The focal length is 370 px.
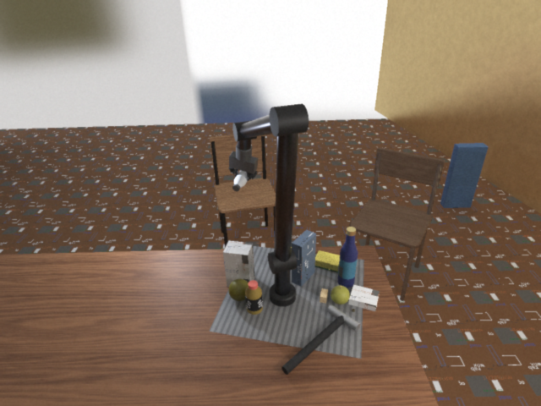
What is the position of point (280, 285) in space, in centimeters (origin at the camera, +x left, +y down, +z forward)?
(-3.2, 27.1, 120.2)

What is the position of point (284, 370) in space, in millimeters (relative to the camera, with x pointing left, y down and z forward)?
(-39, 464, 1012)

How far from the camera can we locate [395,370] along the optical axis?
1016 mm

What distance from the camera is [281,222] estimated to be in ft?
3.440

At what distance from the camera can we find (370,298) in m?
1.215

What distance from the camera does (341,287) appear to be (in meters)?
1.220

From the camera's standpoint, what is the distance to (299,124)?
2.820 feet

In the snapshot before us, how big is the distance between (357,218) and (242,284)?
138.2cm

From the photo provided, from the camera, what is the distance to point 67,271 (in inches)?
55.77

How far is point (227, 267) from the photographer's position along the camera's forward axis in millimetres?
1269

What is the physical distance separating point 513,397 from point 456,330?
1.404 feet

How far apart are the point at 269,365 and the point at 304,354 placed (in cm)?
10.5

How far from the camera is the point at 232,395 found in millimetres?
968

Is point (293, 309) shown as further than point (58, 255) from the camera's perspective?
No

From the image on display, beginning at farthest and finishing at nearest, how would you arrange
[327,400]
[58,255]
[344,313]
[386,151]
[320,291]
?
[386,151]
[58,255]
[320,291]
[344,313]
[327,400]

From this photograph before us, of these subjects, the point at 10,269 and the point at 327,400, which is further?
the point at 10,269

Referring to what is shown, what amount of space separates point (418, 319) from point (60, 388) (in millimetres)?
1970
